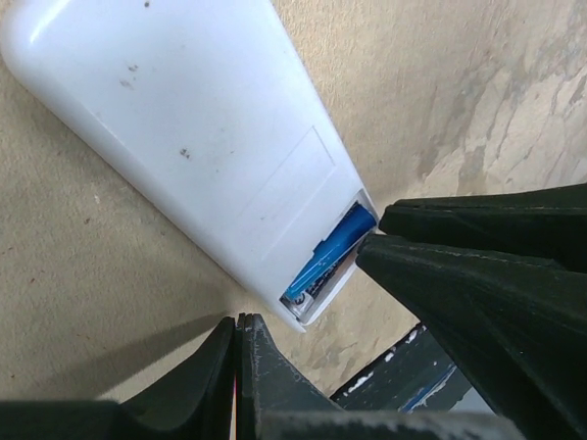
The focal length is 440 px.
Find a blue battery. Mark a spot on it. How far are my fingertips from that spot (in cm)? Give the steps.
Where the fingertips would meet: at (242, 321), depth ≈ 14.8 cm
Blue battery: at (356, 224), depth ≈ 15.5 cm
Forward = object depth - fingertip depth = 15.5 - 14.8 = 0.7 cm
Right of the fingertips ≈ 4.0 cm
Down from the fingertips ≈ -3.3 cm
Distance = √(forward² + right² + down²) = √(0.7² + 4.0² + (-3.3)²) = 5.2 cm
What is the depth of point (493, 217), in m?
0.13
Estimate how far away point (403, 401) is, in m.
0.28
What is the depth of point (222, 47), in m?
0.10
